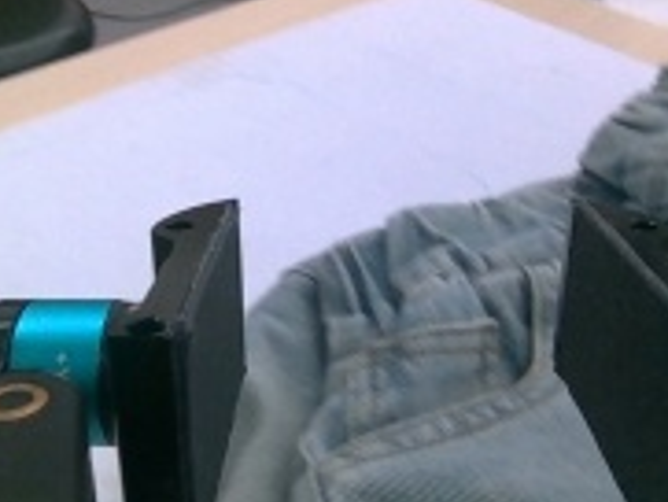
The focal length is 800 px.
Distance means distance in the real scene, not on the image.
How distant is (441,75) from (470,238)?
197 millimetres

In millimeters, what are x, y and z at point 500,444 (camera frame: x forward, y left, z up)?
(206, -43, -50)

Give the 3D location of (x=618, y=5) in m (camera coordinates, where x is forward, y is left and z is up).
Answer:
(2.175, -0.770, 0.665)

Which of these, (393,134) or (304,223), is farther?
(393,134)

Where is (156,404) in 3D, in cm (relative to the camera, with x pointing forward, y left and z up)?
(8.1, 1.8, -1.6)

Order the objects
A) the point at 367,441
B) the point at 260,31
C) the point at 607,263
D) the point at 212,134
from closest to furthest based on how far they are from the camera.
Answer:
the point at 607,263
the point at 367,441
the point at 212,134
the point at 260,31

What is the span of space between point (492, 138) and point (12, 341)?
355 mm

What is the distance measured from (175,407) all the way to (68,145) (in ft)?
1.057

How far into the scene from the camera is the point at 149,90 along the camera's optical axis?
1.386ft

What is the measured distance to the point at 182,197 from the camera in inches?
13.77

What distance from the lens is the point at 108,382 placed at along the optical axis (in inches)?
3.24

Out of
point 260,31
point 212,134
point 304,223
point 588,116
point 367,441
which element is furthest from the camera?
point 260,31

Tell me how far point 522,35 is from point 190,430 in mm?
484

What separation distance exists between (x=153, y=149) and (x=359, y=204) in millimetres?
103

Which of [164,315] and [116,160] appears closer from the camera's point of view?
[164,315]

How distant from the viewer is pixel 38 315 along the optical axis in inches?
3.38

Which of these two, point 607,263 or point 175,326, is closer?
point 175,326

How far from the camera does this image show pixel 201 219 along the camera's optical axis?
0.111 meters

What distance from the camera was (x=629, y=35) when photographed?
0.549m

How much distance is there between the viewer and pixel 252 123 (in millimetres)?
404

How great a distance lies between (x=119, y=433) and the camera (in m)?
0.082

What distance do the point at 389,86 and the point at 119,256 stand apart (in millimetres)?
197

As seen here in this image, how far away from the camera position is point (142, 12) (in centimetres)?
211.8
